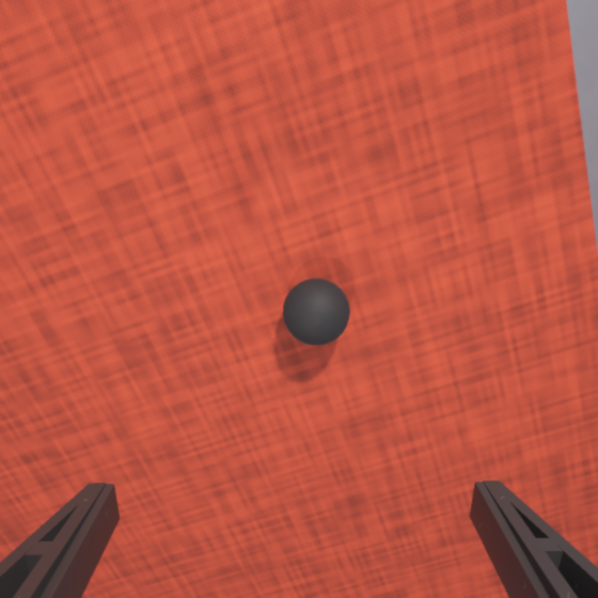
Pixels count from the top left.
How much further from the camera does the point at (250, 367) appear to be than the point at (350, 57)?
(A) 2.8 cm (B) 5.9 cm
B
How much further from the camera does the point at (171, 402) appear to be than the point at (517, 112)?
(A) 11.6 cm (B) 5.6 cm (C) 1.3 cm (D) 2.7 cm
B
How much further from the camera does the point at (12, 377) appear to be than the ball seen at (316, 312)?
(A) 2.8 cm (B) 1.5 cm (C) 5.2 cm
C
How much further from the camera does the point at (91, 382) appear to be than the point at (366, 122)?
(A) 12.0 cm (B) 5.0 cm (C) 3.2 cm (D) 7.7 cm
B
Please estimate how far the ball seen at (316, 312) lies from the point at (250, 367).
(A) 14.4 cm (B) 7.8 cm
B
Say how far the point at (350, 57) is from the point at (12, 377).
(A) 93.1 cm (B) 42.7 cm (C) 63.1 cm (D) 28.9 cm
D
